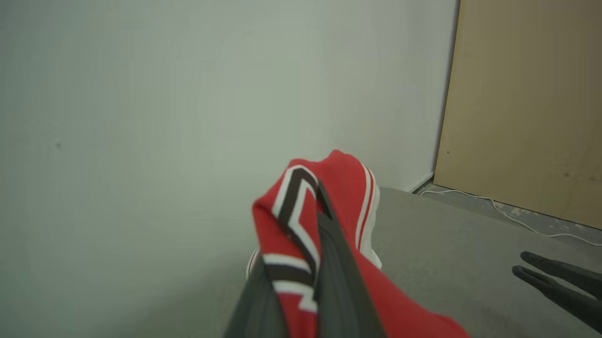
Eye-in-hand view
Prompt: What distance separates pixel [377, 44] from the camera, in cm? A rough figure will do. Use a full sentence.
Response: Pixel [377, 44] lies at roughly 70 cm from the camera.

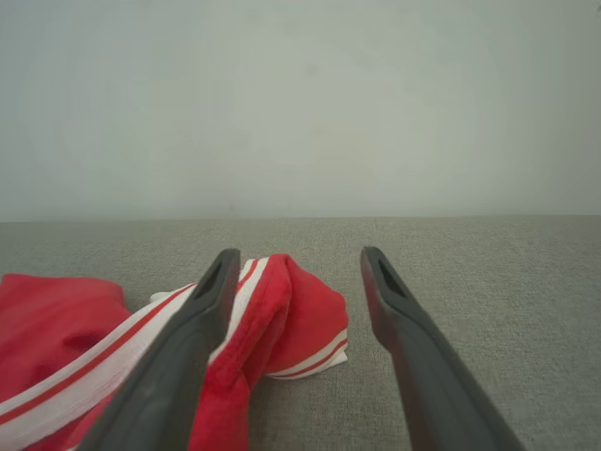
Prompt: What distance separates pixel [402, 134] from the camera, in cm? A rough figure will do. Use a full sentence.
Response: Pixel [402, 134] lies at roughly 39 cm from the camera.

